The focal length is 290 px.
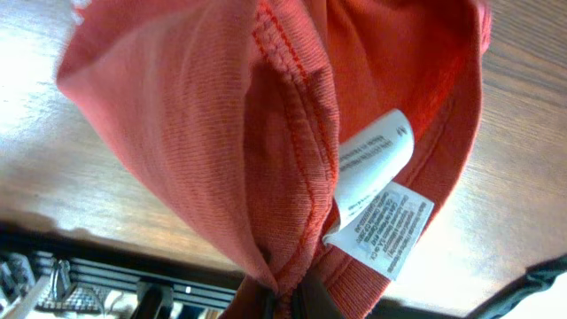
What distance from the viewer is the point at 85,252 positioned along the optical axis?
1.153 feet

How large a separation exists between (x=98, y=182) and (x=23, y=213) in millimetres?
118

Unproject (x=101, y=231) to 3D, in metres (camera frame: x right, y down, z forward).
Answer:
(-0.214, 0.087, 0.341)

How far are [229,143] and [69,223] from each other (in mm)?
362

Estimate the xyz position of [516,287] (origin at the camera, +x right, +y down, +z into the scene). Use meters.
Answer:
(0.310, 0.169, 0.374)

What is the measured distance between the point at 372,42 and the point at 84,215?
34.8 centimetres

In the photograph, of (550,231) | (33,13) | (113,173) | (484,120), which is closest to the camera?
(33,13)

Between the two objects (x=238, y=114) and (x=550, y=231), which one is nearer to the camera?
(x=238, y=114)

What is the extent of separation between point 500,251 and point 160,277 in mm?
414

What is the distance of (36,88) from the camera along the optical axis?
0.781 feet

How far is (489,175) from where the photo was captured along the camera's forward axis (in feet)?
0.90

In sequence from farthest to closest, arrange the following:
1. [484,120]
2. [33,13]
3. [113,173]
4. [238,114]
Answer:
1. [113,173]
2. [484,120]
3. [33,13]
4. [238,114]

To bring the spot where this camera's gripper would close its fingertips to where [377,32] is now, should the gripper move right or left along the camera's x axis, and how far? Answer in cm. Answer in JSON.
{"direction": "right", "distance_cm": 6.6}

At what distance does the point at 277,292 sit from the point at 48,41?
0.851 feet

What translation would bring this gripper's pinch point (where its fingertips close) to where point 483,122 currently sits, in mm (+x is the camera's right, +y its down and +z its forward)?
(172, -65, 147)

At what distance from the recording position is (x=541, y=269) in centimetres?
35.0

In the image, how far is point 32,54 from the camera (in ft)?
0.73

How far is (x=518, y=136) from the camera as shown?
0.817 ft

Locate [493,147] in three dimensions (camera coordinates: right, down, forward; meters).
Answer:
(0.192, -0.010, 0.256)

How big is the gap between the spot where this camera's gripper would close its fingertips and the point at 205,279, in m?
0.32

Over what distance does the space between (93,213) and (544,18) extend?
0.44 metres

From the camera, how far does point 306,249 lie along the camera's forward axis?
0.07 m

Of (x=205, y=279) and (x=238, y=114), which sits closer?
(x=238, y=114)

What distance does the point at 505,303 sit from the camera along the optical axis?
1.265ft

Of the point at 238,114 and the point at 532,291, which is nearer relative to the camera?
the point at 238,114

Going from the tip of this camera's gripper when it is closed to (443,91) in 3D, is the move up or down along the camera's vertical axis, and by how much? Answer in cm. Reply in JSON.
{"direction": "up", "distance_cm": 7.9}

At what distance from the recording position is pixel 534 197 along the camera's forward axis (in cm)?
28.7
